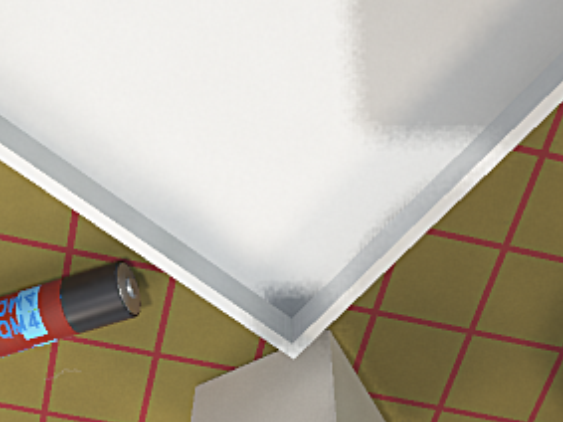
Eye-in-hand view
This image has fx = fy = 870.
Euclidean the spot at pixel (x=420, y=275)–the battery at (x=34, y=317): 3.7 inches
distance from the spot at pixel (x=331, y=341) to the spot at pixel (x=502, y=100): 2.9 inches
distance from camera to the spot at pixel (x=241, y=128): 7.7 inches
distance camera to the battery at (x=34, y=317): 8.2 inches
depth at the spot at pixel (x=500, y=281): 8.6 inches
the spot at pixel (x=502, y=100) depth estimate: 7.6 inches
